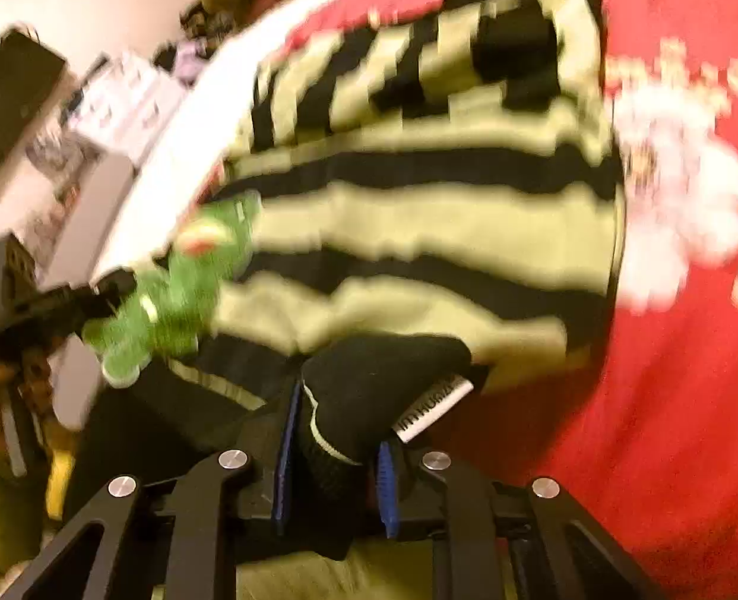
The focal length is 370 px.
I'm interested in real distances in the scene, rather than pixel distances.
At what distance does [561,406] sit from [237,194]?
343 millimetres

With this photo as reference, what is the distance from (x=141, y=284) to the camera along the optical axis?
295 millimetres

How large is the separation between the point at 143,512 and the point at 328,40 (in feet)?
1.393

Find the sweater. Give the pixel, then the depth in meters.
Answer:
(427,218), 0.208 meters

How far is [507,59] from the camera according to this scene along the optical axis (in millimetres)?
202

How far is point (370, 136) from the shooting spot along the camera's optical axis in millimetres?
271

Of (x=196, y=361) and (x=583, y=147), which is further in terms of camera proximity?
(x=196, y=361)

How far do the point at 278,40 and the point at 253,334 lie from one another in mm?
671

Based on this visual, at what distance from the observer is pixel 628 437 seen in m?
0.113

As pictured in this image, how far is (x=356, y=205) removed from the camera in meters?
0.248

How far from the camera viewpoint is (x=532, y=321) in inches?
5.66

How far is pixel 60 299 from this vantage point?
0.753 ft

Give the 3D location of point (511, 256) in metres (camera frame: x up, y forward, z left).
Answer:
(0.020, 0.165, -0.069)

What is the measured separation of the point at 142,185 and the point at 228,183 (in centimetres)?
55.9

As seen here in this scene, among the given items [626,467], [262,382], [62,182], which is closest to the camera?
[626,467]

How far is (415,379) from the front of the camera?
0.352 feet

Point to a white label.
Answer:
[436,406]

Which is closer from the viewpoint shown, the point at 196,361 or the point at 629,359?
the point at 629,359

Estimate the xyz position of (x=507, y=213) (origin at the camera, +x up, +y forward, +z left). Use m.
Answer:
(0.044, 0.175, -0.072)
